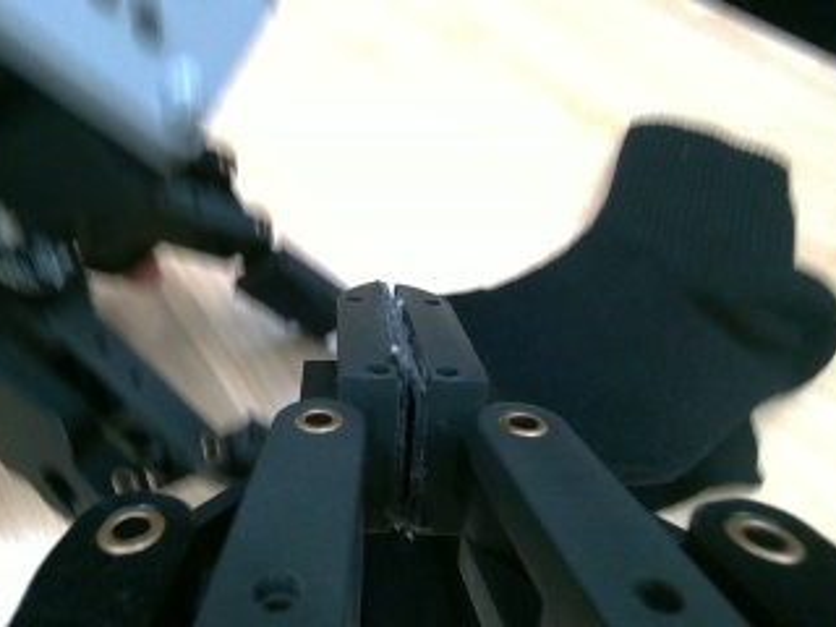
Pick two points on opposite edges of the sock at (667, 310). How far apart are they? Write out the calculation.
True size ≈ 9.3 cm
Edges: (590, 227), (757, 407)
Size in the image = sqrt((757 - 590)^2 + (407 - 227)^2) = 246 px
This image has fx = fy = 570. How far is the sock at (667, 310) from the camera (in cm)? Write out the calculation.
Depth = focal length * true size / size in the image = 570 * 9.3 / 246 = 21.5 cm
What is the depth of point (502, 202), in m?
0.257
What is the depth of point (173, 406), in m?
0.129
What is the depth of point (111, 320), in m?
0.207
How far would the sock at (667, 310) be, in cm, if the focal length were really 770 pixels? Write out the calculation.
Depth = focal length * true size / size in the image = 770 * 9.3 / 246 = 29.1 cm
